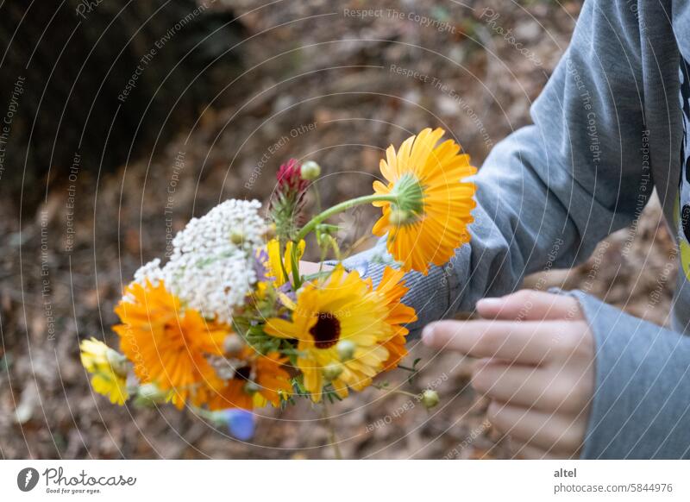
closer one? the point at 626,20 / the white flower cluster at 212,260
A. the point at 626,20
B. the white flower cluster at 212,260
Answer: B.
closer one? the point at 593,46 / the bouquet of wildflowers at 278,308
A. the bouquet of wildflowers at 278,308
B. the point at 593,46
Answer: A.
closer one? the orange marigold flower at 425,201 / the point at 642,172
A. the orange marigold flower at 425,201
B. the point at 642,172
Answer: A.
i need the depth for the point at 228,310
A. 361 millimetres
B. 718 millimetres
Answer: A.
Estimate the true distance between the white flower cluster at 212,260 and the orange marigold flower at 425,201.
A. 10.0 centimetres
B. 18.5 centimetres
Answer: A.
